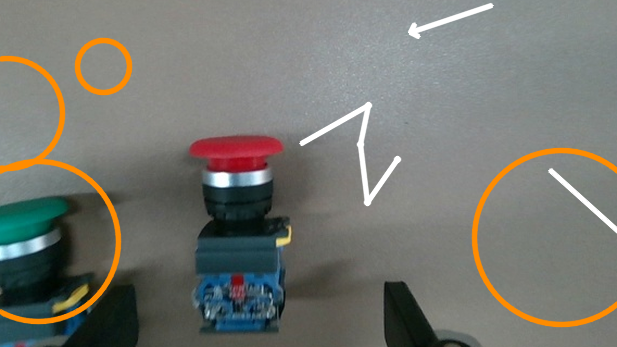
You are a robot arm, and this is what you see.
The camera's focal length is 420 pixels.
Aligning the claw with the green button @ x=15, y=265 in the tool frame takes 103 mm to the left and 5 mm up.
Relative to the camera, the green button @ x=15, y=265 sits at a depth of 174 mm.
